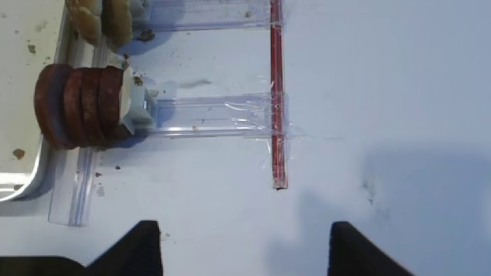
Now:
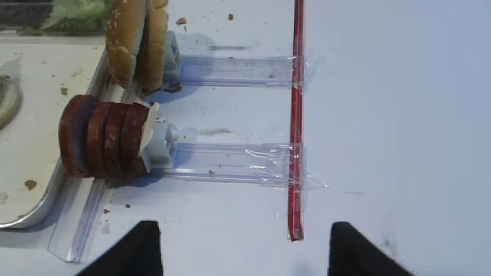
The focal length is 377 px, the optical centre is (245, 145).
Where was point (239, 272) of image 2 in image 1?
[230, 223]
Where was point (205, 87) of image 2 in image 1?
[179, 32]
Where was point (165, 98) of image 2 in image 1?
[139, 49]
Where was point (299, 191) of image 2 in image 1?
[282, 142]
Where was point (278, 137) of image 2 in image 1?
[259, 85]
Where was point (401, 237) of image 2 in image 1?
[378, 179]
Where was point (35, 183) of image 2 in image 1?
[23, 152]
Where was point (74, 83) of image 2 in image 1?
[41, 38]
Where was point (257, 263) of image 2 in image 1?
[246, 214]
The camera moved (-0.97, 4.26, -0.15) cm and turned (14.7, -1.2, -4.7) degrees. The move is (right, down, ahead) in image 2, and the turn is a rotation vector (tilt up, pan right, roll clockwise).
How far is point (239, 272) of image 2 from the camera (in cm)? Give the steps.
In image 1: (230, 223)
Lens distortion: small
With the camera's turn undone = (230, 223) rotated by (-14.7, 1.2, 4.7) degrees = (226, 330)
Parallax in y = 330 - 272 = 58 px
Pixels from centre = 330 - 145 = 185 px
Depth = (focal length × move down - pixels from centre × move ahead) / parallax = (377 × 4.26 - 185 × (-0.15)) / 58 = (1606.02 - (-27.75)) / 58 = 1633.77 / 58 = 28.2 cm
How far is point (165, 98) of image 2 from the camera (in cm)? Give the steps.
In image 1: (139, 49)
Lens distortion: small
With the camera's turn undone = (139, 49) rotated by (-14.7, 1.2, 4.7) degrees = (155, 140)
Parallax in y = 140 - 98 = 42 px
Pixels from centre = 140 - 145 = -5 px
Depth = (focal length × move down - pixels from centre × move ahead) / parallax = (377 × 4.26 - (-5) × (-0.15)) / 42 = (1606.02 - 0.75) / 42 = 1605.27 / 42 = 38.2 cm
